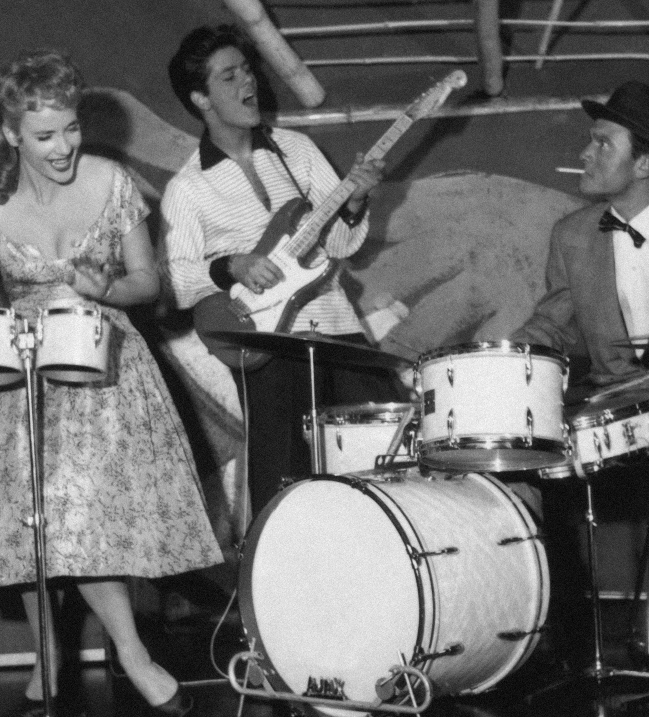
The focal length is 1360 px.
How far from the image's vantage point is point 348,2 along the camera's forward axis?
5.94 metres

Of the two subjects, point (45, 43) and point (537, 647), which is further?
point (45, 43)

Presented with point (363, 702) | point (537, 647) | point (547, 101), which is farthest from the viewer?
point (547, 101)

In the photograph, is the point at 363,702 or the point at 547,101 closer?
the point at 363,702

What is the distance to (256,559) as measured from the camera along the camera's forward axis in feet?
13.1

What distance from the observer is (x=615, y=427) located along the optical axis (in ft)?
13.2

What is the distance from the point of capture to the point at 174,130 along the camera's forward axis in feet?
19.6

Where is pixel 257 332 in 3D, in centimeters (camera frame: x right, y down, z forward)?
(-20, -8, 400)

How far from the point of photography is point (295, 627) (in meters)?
3.92

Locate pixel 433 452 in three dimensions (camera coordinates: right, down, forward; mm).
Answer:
(315, 273, 3931)

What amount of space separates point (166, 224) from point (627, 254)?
1771mm

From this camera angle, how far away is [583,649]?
5.00 m

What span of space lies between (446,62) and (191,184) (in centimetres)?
135

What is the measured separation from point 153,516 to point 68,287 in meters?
0.73

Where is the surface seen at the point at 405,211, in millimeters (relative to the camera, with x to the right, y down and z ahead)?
(355, -647, 5966)

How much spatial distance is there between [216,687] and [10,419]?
47.3 inches

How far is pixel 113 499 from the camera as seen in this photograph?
3.97 metres

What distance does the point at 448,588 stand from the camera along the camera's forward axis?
3.75m

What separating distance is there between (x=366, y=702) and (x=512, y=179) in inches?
114

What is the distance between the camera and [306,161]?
5401 mm

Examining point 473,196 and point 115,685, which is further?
point 473,196

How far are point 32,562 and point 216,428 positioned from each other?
198cm

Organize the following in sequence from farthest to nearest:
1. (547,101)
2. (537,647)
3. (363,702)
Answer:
(547,101) → (537,647) → (363,702)
